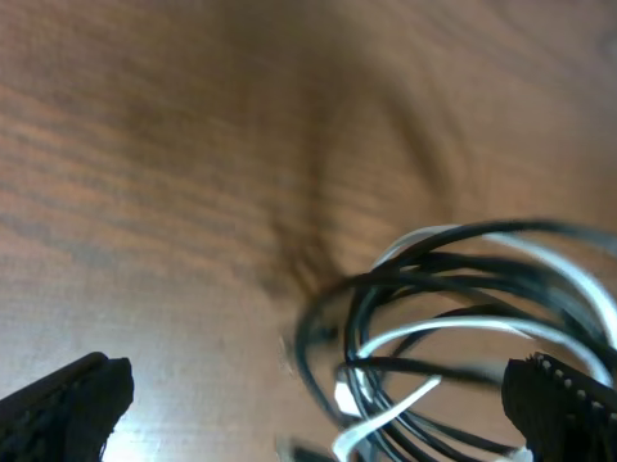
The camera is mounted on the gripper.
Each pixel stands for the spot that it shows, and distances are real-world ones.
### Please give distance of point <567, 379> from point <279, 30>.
roughly 23.3 centimeters

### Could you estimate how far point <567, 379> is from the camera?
roughly 7.9 centimeters

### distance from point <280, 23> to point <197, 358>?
roughly 19.8 centimeters

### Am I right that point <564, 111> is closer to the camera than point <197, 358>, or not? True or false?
false

